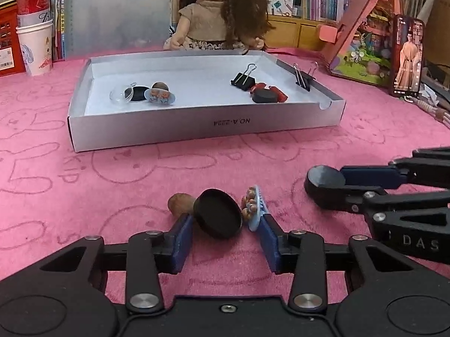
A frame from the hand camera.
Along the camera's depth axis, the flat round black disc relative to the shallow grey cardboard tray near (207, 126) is closer.
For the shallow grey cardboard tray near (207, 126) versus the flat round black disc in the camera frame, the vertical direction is up.
